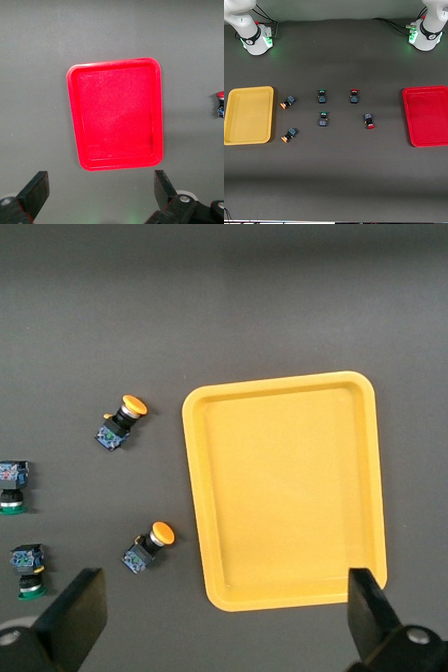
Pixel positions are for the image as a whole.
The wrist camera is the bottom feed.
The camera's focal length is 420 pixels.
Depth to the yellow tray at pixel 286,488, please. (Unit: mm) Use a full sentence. The estimated depth of the yellow tray at pixel 286,488 from the camera is 613 millimetres.
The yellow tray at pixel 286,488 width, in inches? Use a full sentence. The yellow tray at pixel 286,488 measures 10.5 inches across.
